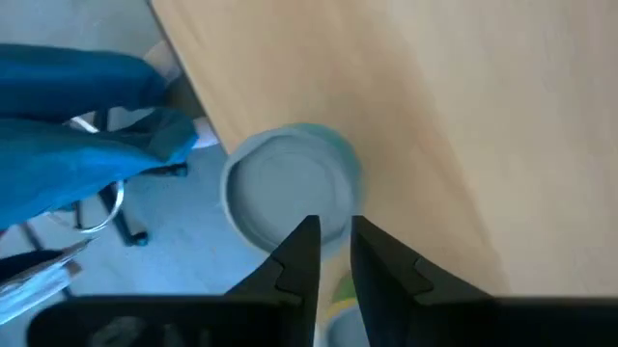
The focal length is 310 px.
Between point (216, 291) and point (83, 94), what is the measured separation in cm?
95.8

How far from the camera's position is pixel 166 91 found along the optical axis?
113.2cm

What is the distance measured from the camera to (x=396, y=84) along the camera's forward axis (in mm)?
147

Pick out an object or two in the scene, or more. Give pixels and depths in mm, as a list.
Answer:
- can (290, 193): 137 mm

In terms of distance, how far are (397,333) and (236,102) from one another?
139 mm

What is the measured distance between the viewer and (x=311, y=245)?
0.077 metres

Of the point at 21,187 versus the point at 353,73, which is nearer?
the point at 353,73

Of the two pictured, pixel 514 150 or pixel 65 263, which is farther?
pixel 65 263

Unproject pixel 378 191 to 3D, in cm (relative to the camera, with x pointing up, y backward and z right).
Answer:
(-1.0, -16.3, 3.6)

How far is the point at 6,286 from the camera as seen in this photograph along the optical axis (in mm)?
850

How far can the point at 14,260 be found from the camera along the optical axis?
95.3 cm

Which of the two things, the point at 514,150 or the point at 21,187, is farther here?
the point at 21,187

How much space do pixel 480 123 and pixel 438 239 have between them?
0.062 m

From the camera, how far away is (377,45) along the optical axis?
0.145 meters

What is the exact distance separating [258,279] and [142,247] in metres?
1.571

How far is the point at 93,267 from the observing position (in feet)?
4.973

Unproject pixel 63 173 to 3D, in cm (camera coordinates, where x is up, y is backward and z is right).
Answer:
(-0.4, -64.8, -51.8)

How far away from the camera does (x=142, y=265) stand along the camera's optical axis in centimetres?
143.4
